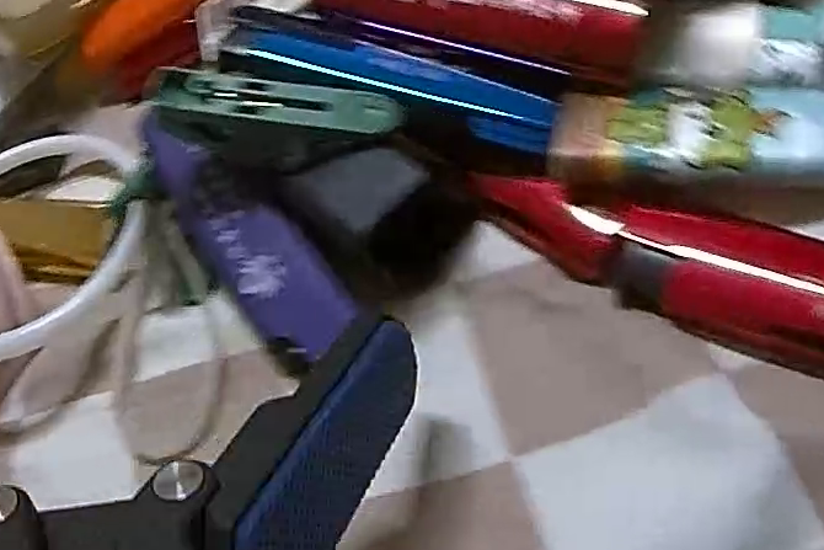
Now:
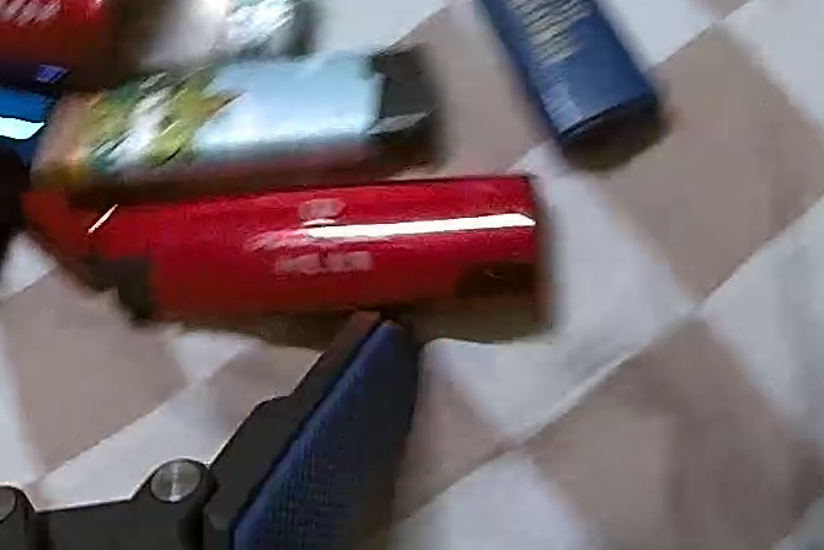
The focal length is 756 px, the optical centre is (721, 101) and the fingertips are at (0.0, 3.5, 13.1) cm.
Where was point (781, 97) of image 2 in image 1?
out of view
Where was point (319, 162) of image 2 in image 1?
out of view
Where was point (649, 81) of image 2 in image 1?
out of view
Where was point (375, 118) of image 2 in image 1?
out of view
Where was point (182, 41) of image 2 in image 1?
[696, 61]
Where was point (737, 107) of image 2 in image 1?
out of view
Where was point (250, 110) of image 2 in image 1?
[804, 131]
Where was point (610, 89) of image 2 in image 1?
out of view
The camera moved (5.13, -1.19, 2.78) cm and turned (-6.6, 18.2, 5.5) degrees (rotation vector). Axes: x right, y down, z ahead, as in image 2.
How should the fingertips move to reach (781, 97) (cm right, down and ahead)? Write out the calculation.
Same point in image 1: out of view, so can't triangulate
Depth ≈ 13.9 cm
Right of the camera = (x - centre x) · depth / focal length = (781 - 721) · 13.9 / 756 = 1.1 cm
Down from the camera = (y - centre y) · depth / focal length = (97 - 101) · 13.9 / 756 = -0.1 cm
From the fingertips = (right, down, depth) - fingertips = (1.1, -0.1, 13.9) - (0.0, 3.5, 13.1) = (1.1, -3.6, 0.8) cm
Between the fingers? no
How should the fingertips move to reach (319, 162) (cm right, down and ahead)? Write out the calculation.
Same point in image 1: out of view, so can't triangulate
Depth ≈ 11.4 cm
Right of the camera ≈ -6.7 cm
Down from the camera ≈ 1.0 cm
From the fingertips = (right, down, depth) - fingertips = (-6.7, 1.0, 11.4) - (0.0, 3.5, 13.1) = (-6.7, -2.5, -1.7) cm
Between the fingers? no
